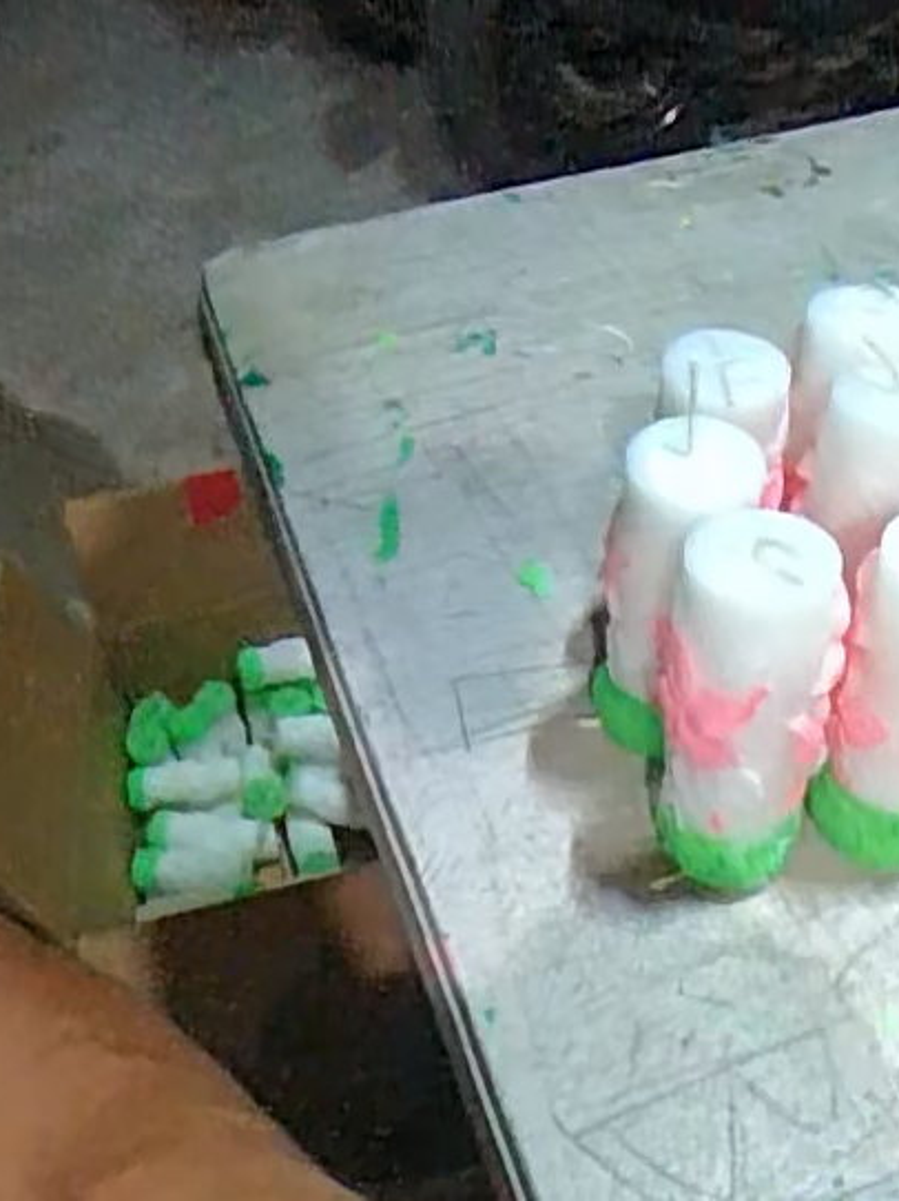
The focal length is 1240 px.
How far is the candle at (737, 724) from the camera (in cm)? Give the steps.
Edge pixels: (778, 511), (703, 887)
Actual size ≈ 10.0 cm
Size in the image = √((778 − 703)² + (887 − 511)²) = 383 px
Distance = focal length × actual size ÷ size in the image = 1240 × 10.0 ÷ 383 = 32.4 cm
